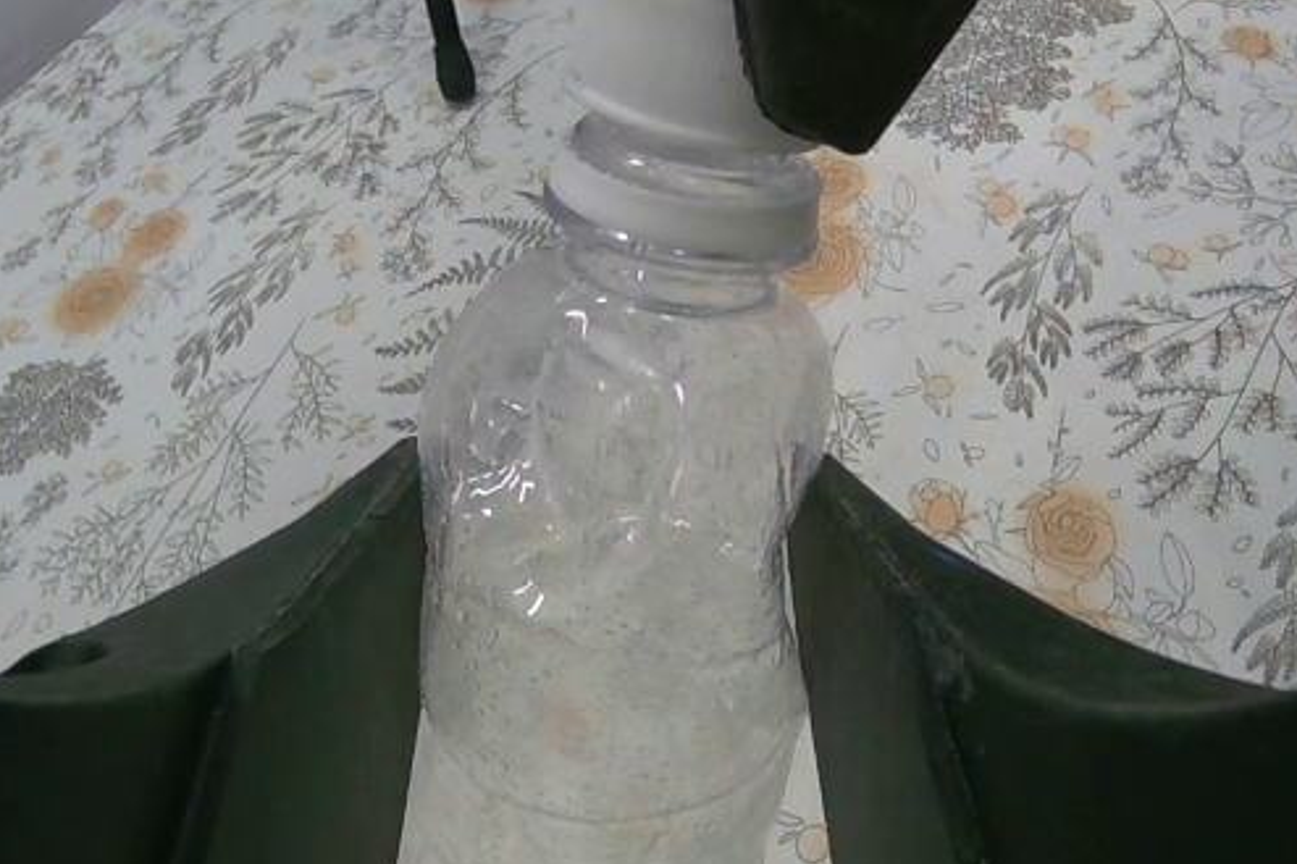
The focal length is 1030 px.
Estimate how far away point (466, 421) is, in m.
0.122
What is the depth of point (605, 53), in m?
0.104
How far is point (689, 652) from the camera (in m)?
0.119
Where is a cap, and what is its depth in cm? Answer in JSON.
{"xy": [657, 56], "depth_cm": 10.1}
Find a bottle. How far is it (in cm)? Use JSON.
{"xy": [628, 397], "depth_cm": 11.4}
